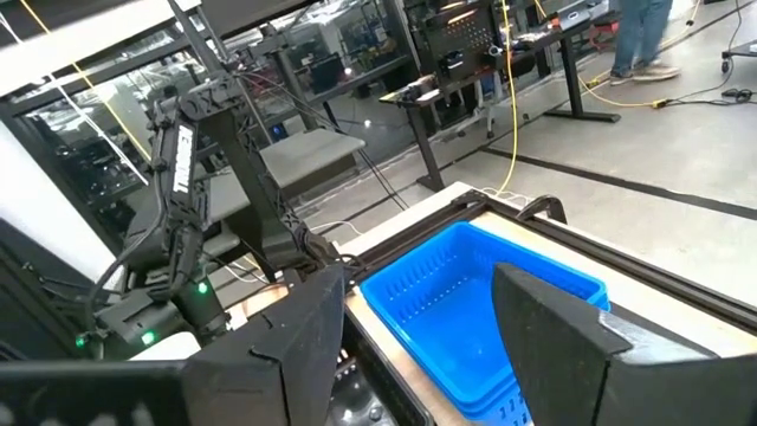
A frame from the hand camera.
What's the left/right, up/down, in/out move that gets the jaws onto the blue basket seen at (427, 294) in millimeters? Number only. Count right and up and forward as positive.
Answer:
[27, -136, 207]
